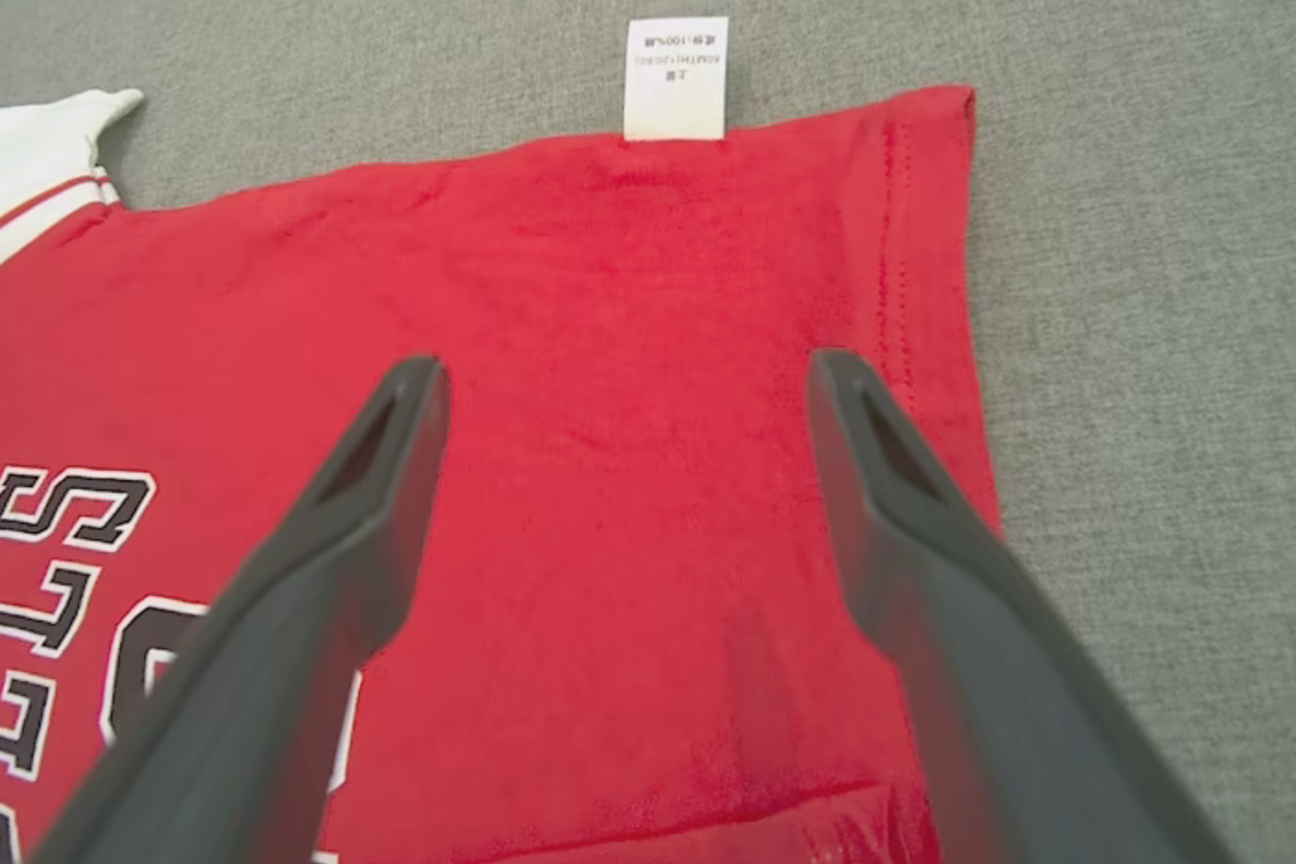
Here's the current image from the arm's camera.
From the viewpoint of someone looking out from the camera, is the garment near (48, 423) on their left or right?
left
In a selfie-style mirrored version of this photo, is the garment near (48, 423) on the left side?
no
